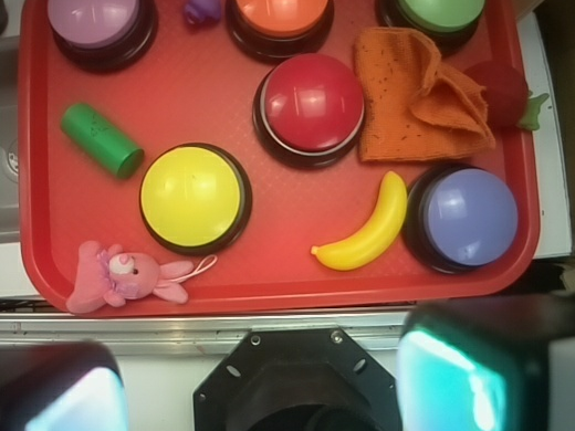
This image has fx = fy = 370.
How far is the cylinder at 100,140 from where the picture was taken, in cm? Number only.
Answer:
25
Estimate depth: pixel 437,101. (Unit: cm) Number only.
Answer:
28
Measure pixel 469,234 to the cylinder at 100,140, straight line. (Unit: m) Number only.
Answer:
0.28
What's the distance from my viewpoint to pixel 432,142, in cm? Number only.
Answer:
29
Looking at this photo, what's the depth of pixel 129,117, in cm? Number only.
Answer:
28
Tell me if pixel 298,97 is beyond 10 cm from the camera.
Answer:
Yes
